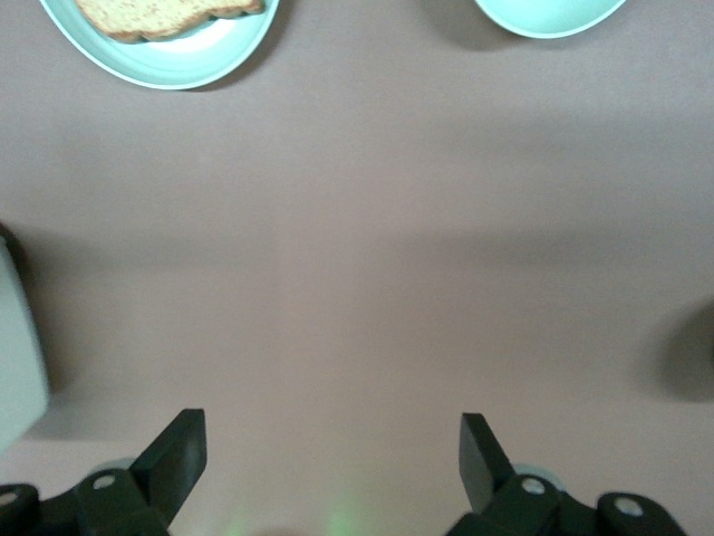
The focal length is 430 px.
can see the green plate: Y
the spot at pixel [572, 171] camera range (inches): 15.5
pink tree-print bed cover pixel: pink tree-print bed cover not visible
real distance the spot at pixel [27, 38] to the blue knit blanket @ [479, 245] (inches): not in frame
